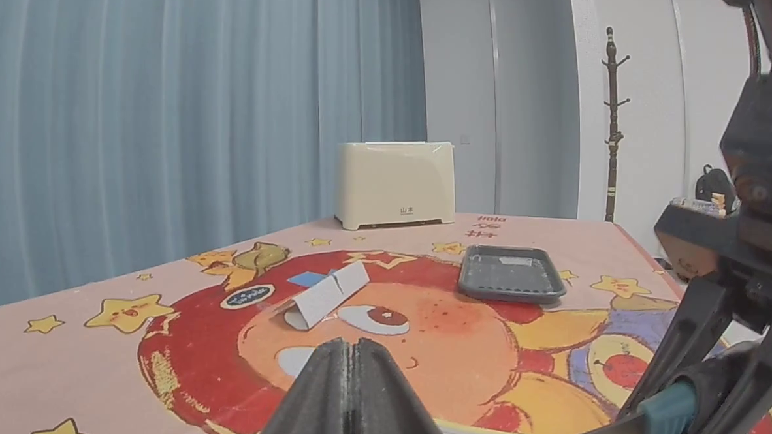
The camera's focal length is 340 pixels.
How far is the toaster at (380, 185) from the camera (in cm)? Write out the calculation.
Real size ≈ 22.8 cm
Endpoints: (338, 186), (455, 185)
Apparent size = √((455 - 338)² + (186 - 185)²) = 117 px
Distance from the camera = focal length · real size / apparent size = 340 · 22.8 / 117 = 66.3 cm
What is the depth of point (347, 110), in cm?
175.2
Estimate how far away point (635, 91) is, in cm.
188.2
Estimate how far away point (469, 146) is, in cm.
267.6
